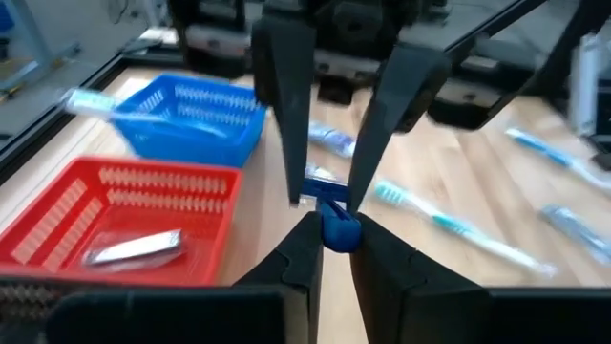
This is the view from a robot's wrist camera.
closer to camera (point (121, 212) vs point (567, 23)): point (121, 212)
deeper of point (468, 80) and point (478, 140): point (478, 140)
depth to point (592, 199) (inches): 14.1
